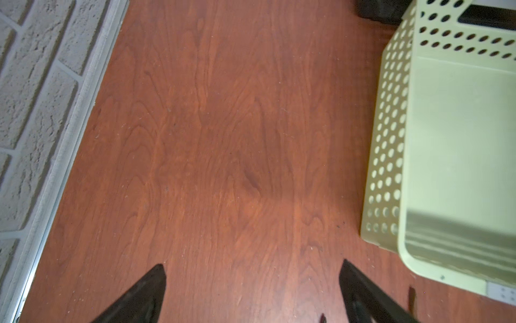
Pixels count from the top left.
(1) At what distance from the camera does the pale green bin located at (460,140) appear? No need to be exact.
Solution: Approximately 10 in.
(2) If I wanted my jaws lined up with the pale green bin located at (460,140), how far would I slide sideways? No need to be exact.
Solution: Just about 11 in to the right.
